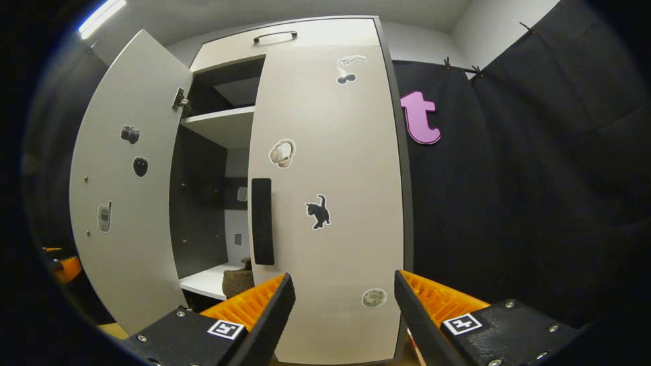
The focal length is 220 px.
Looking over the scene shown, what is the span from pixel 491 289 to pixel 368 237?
811 millimetres

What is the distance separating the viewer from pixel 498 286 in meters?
0.585

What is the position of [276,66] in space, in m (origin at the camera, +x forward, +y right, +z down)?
(0.386, -0.110, -0.277)

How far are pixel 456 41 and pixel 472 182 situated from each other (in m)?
1.745

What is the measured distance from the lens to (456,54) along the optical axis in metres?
1.296

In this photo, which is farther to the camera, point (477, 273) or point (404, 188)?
point (477, 273)

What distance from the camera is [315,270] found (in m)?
0.315

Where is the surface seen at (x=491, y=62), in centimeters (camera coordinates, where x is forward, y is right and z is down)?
(66.7, 83.3, -68.1)

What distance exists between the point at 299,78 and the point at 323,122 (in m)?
0.127

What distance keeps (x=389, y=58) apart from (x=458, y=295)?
0.466 metres

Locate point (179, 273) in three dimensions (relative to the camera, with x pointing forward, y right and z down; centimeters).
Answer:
(39.7, -36.7, 25.9)

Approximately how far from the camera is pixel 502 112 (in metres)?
0.669

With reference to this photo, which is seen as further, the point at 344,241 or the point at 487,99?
the point at 487,99

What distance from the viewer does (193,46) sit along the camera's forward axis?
1.438 metres

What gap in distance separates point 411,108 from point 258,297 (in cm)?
96.5

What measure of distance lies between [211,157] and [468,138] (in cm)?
100.1

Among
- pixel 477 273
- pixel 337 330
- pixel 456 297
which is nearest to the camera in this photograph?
pixel 456 297

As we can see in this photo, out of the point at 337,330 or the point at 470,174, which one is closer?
the point at 337,330

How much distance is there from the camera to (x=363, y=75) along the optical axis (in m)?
0.359

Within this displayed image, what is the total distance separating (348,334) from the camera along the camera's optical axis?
0.968 feet

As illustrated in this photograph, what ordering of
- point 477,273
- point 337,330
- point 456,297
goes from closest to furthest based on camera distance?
point 456,297, point 337,330, point 477,273

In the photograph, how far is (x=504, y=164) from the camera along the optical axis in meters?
0.669

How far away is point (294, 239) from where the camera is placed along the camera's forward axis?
325 millimetres
